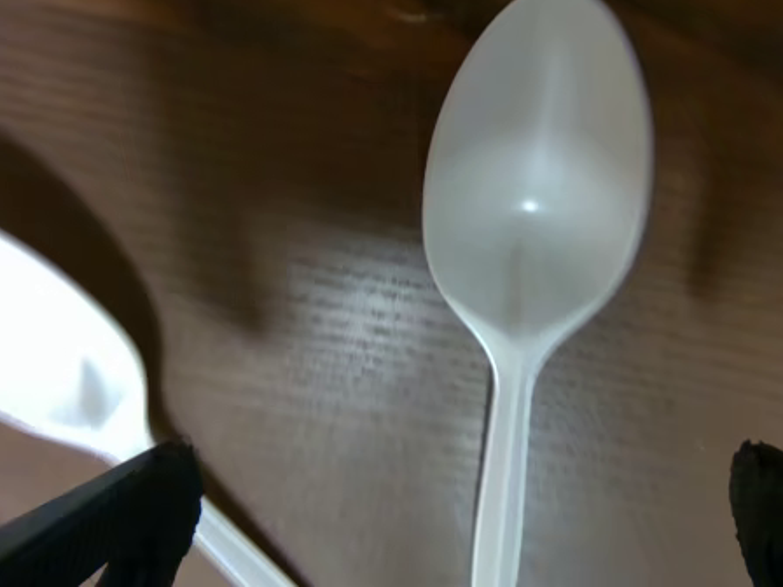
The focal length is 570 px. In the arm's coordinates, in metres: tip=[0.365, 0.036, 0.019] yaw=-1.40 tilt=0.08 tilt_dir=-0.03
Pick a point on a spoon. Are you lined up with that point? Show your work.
Spoon: at (6, 332)
Spot straight below the gripper: (453, 379)
Gap right in the image ≈ -0.087 m
Gap up in the image ≈ 0.015 m
Image right, in the arm's axes = (cos(yaw), sin(yaw)) = (cos(-1.40), sin(-1.40)) = (0.170, -0.985)
Image up, in the arm's axes = (-sin(yaw), cos(yaw)) = (0.985, 0.170)
Move = gap right × image right + gap up × image up = -0.087 × (0.170, -0.985) + 0.015 × (0.985, 0.170) = (0.000, 0.088) m
Goal = tip + move = (0.365, 0.036) + (0.000, 0.088) = (0.365, 0.124) m
Length of the move = √(0.000² + 0.088²) = 0.088 m
Lined up (within 0.02 m)? 0.088 ≥ 0.02, so no
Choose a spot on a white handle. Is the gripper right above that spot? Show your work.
White handle: at (222, 542)
Spot straight below the gripper: (453, 379)
Gap right in the image ≈ -0.057 m
Gap up in the image ≈ -0.049 m
Image right, in the arm's axes = (cos(yaw), sin(yaw)) = (cos(-1.40), sin(-1.40)) = (0.170, -0.985)
Image up, in the arm's axes = (-sin(yaw), cos(yaw)) = (0.985, 0.170)
Move = gap right × image right + gap up × image up = -0.057 × (0.170, -0.985) + (-0.049) × (0.985, 0.170) = (-0.058, 0.048) m
Goal = tip + move = (0.365, 0.036) + (-0.058, 0.048) = (0.307, 0.084) m
Length of the move = √((-0.058)² + 0.048²) = 0.075 m
Lined up (within 0.02 m)? 0.075 ≥ 0.02, so no
